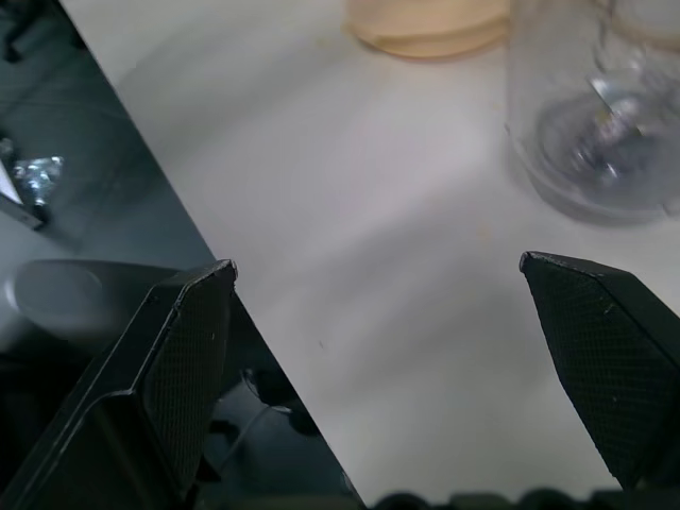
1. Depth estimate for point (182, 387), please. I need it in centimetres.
The estimated depth of point (182, 387) from the camera is 6.9 cm.
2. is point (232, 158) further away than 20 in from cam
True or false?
false
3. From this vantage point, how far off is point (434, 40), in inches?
The camera is separated from point (434, 40) by 10.7 in.
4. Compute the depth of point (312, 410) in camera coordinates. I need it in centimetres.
The depth of point (312, 410) is 18.2 cm.
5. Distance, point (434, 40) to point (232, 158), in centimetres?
Measured in 3D, the distance from point (434, 40) to point (232, 158) is 15.1 cm.
